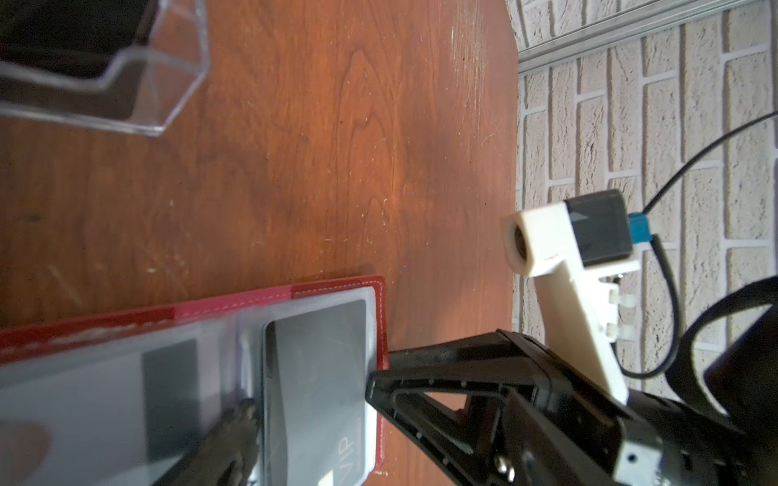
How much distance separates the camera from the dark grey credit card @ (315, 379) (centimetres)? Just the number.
11.3
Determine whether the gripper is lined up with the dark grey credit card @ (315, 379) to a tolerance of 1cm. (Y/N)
N
